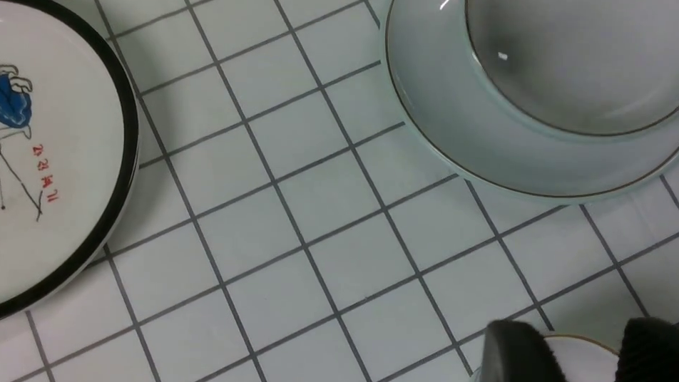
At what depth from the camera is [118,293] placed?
330 mm

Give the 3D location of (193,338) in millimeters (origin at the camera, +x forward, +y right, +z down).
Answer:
(325, -74, 75)

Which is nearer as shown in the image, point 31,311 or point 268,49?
point 31,311

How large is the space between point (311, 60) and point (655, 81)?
0.18 m

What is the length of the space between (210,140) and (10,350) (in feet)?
0.48

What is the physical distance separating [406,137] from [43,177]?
0.20m

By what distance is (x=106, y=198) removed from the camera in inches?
13.03

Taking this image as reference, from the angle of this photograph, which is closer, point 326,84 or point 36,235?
point 36,235

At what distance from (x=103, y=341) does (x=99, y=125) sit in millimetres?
114

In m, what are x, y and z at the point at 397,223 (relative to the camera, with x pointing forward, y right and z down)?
(0.344, 0.031, 0.017)

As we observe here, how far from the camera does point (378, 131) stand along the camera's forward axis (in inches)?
14.13

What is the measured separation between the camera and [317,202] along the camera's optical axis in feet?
1.14

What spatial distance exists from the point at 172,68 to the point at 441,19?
155 mm

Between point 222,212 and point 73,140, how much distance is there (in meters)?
0.09

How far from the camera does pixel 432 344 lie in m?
0.33

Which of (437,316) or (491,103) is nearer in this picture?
(437,316)

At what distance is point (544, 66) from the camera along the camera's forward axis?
1.199 ft

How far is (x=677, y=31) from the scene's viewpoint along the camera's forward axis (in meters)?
0.34

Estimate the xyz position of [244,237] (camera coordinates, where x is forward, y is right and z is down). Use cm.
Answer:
(34.1, -5.1, 2.5)

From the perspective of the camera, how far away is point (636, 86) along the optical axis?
0.35 meters

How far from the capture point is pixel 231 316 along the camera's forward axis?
329 mm
